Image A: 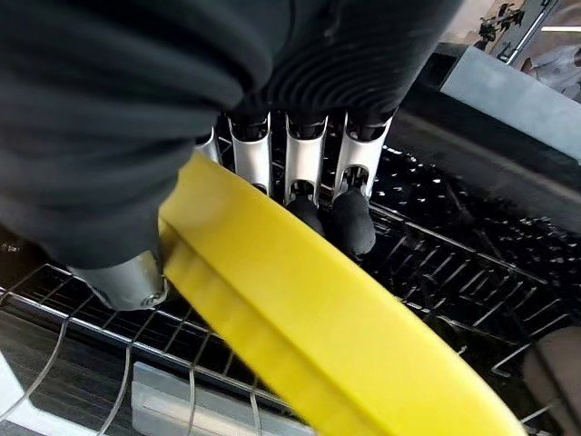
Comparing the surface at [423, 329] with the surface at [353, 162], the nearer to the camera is the surface at [423, 329].
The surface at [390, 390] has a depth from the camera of 8.0 cm.
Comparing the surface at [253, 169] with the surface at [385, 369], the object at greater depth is the surface at [253, 169].
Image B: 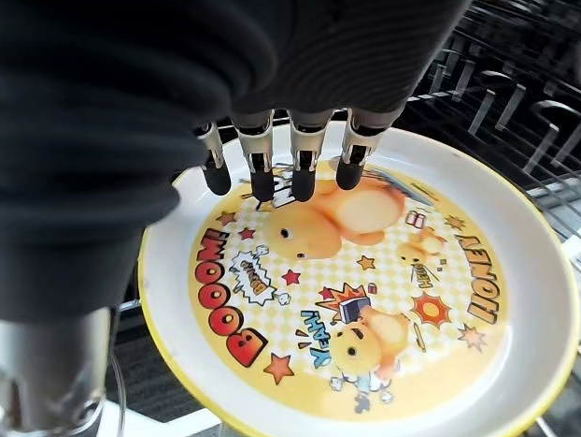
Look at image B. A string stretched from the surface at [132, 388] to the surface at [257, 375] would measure 6.6 cm.
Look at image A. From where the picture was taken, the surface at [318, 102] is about 8.0 cm away.
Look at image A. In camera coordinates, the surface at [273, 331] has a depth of 8.5 cm.
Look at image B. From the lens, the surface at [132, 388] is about 12.9 cm away.
